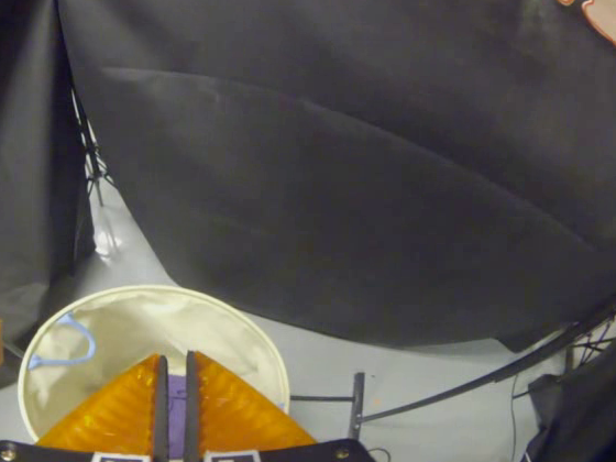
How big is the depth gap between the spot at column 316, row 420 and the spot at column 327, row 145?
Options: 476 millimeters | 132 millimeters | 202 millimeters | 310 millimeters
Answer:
310 millimeters
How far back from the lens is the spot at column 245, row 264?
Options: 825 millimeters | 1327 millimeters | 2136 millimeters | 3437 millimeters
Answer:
825 millimeters
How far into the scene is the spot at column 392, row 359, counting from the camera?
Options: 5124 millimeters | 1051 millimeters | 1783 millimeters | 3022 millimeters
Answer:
1051 millimeters
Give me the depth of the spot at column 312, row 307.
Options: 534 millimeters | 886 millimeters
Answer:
886 millimeters
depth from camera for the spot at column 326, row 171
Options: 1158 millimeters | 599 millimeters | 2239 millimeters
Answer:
599 millimeters
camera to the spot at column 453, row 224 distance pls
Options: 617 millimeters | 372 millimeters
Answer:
617 millimeters
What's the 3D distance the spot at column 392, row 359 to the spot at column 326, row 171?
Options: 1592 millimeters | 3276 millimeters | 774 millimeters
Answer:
774 millimeters
